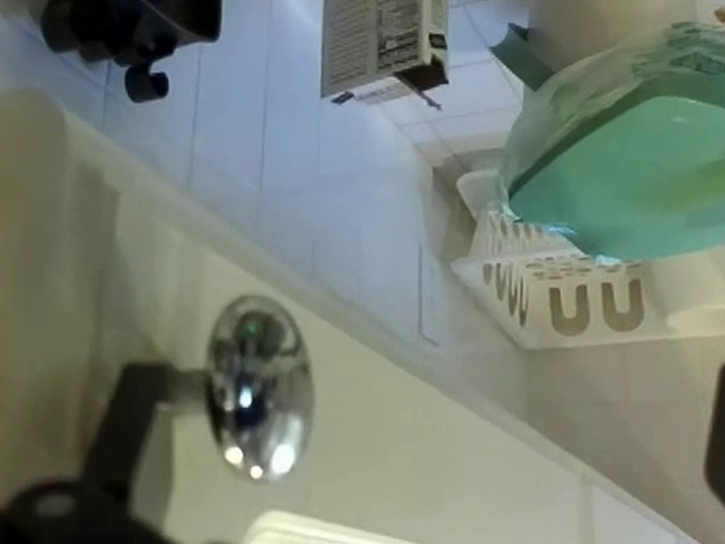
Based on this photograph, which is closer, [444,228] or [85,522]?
[85,522]

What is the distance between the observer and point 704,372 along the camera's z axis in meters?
1.593

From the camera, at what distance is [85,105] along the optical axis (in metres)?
0.651

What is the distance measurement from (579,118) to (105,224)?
2.066ft

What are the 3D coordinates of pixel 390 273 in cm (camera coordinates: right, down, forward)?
(2.9, 0.2, 114.8)

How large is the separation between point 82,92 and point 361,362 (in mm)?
468

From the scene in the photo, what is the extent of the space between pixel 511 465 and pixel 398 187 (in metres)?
0.845

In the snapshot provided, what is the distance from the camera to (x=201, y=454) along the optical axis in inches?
6.75

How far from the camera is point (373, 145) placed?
3.716 feet

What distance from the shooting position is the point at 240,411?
6.17 inches

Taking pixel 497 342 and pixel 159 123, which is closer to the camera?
pixel 159 123

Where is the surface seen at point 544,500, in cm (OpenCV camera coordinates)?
(6.8, 8.6, 39.5)

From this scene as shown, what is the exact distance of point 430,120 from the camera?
1183mm

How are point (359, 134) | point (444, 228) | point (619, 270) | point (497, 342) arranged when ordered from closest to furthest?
point (359, 134) < point (444, 228) < point (497, 342) < point (619, 270)

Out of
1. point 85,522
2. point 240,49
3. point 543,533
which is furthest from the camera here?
point 240,49

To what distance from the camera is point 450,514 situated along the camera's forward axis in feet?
0.955

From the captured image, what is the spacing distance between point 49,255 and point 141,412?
0.100 feet

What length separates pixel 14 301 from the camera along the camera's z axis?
0.471 ft

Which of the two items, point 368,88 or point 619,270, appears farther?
point 619,270

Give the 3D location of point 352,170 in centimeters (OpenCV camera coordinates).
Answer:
(-1.2, -10.6, 106.9)

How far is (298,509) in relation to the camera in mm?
205

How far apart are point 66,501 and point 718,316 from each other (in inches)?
60.05

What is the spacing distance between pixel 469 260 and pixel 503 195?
52.4 centimetres
